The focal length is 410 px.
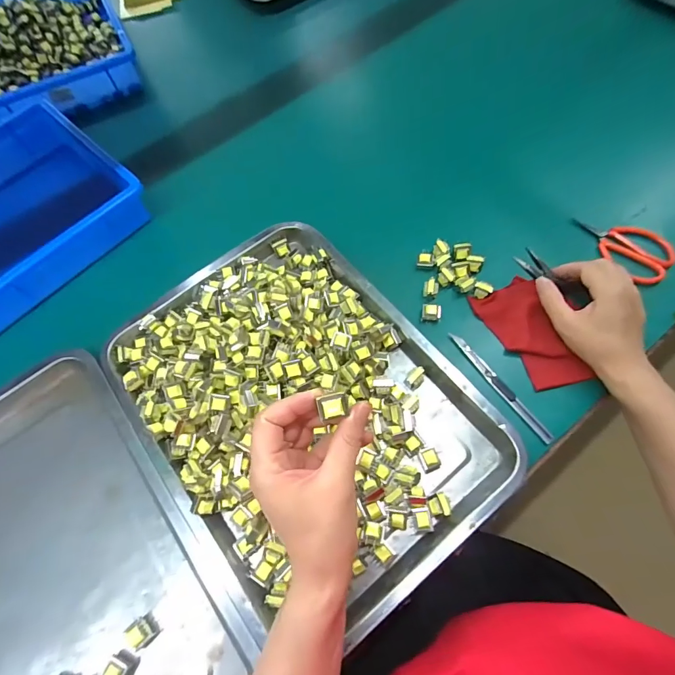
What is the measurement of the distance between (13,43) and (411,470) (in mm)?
867

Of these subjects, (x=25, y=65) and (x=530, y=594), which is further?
(x=25, y=65)

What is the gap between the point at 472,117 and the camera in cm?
74.4

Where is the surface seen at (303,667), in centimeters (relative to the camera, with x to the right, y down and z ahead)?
(-2.2, 20.7, 25.5)

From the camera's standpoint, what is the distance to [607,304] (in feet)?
1.264

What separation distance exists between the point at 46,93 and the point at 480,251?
74.1 centimetres

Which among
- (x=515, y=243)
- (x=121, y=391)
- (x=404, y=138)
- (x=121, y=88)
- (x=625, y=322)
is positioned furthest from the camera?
(x=404, y=138)

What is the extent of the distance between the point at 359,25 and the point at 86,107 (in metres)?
0.512

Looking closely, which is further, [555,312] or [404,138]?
[404,138]

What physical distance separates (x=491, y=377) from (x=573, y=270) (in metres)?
0.139

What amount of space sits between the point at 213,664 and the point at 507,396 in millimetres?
357

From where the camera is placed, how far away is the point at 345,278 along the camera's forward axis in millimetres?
471

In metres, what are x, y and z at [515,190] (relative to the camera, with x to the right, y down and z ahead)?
(0.310, -0.256, 0.706)

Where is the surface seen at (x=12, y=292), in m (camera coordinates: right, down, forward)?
(-0.360, -0.050, 0.450)

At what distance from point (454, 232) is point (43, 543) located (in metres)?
0.787

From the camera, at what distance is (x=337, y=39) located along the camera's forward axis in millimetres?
784

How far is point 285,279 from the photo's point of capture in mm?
452

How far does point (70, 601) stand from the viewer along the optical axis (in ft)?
1.230

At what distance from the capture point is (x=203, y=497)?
1.192 ft

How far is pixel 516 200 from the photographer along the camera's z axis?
70.8 centimetres

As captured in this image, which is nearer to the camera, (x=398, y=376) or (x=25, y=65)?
(x=398, y=376)

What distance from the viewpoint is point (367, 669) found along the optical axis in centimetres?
41.0

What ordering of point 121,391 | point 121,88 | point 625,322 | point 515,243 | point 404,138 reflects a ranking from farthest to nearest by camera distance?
point 404,138
point 515,243
point 121,88
point 121,391
point 625,322
